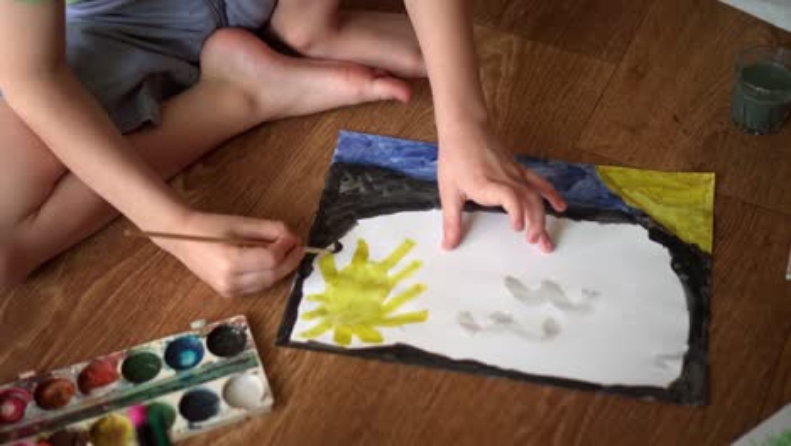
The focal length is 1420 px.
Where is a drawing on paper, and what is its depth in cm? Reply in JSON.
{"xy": [507, 284], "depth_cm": 104.6}
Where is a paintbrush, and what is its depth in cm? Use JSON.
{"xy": [223, 240], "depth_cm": 102.1}
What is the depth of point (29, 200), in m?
1.062
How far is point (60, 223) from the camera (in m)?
1.074
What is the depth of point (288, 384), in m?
1.009
